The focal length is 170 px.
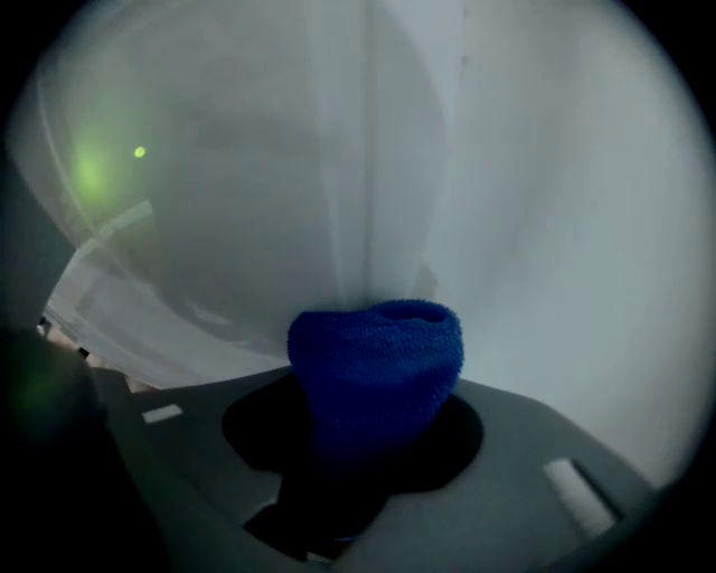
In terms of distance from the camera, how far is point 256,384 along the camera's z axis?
0.061 m
